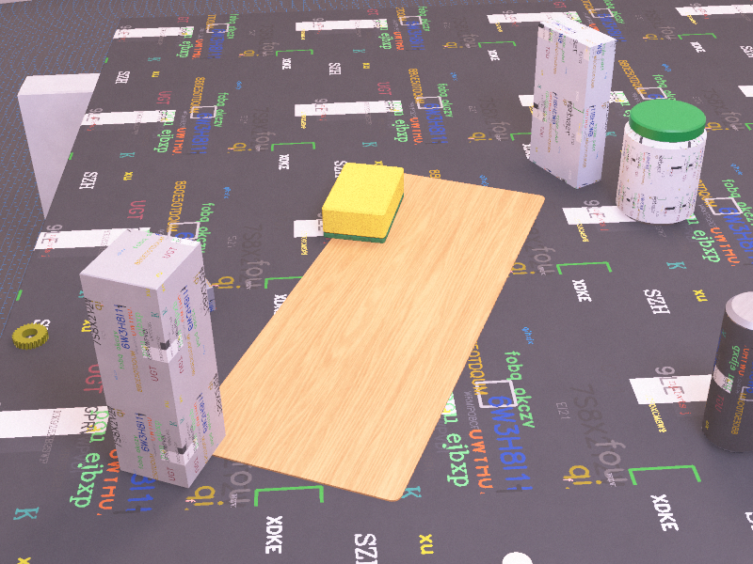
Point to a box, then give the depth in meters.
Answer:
(571,100), 1.240 meters

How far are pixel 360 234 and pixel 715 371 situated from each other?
1.443 feet

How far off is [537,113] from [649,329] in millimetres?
355

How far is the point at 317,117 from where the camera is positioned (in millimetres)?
1460

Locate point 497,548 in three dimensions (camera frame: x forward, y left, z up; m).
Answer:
(0.833, -0.093, -0.204)

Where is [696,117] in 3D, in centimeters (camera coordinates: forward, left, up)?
(117.2, -34.5, 17.8)

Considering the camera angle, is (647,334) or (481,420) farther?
(647,334)

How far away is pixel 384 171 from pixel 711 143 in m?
0.436

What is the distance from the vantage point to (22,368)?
1.027m

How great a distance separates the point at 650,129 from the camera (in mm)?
1155

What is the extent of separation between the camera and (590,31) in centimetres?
122.0

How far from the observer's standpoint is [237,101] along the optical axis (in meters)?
1.506

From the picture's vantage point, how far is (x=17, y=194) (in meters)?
2.926

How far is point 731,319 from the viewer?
852mm

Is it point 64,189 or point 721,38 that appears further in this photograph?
point 721,38

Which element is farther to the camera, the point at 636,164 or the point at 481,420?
the point at 636,164

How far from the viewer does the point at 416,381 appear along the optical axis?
39.25 inches

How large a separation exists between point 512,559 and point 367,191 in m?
0.511
